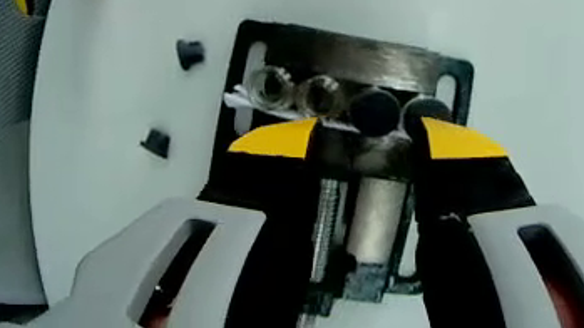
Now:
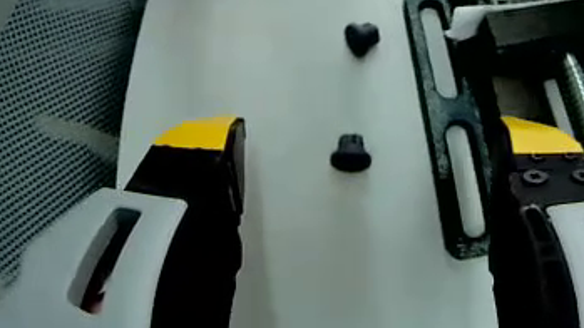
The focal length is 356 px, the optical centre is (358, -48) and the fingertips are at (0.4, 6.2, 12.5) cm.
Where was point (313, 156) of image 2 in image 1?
[132, 133]
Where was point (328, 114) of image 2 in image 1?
[150, 105]
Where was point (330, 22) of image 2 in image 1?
[172, 28]
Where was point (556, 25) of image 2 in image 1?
[317, 151]
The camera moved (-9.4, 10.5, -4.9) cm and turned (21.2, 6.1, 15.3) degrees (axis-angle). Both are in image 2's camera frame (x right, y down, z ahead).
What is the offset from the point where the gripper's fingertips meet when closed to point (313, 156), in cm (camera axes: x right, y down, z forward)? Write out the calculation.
In image 1: (132, 133)
Lens distortion: too large to triangulate
Estimated depth ≈ 15.3 cm
Right of the camera ≈ -2.2 cm
Down from the camera ≈ 10.0 cm
From the fingertips = (right, down, depth) - fingertips = (-2.2, 10.0, 15.3) - (0.4, 6.2, 12.5) = (-2.6, 3.8, 2.8) cm
Between the fingers? no
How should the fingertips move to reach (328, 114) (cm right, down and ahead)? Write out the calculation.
In image 1: (150, 105)
Lens distortion: too large to triangulate
Estimated depth ≈ 16.8 cm
Right of the camera ≈ -1.5 cm
Down from the camera ≈ 8.3 cm
From the fingertips = (right, down, depth) - fingertips = (-1.5, 8.3, 16.8) - (0.4, 6.2, 12.5) = (-1.9, 2.1, 4.3) cm
Between the fingers? no
